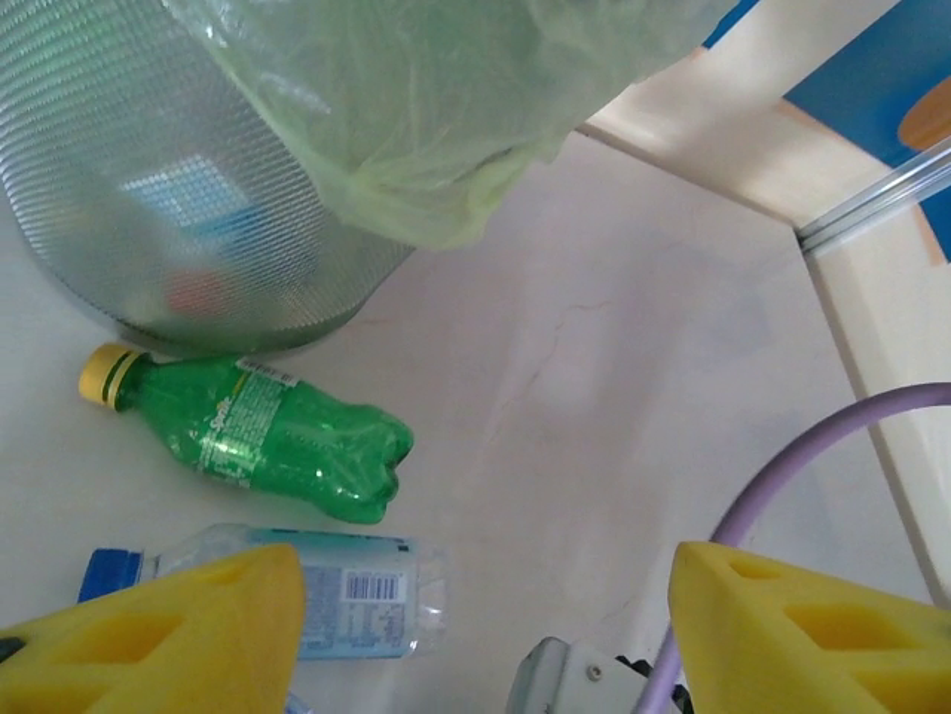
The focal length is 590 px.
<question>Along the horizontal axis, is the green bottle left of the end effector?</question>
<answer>yes</answer>
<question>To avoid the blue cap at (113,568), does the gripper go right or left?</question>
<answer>right</answer>
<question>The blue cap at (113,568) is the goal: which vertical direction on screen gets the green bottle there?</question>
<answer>down</answer>
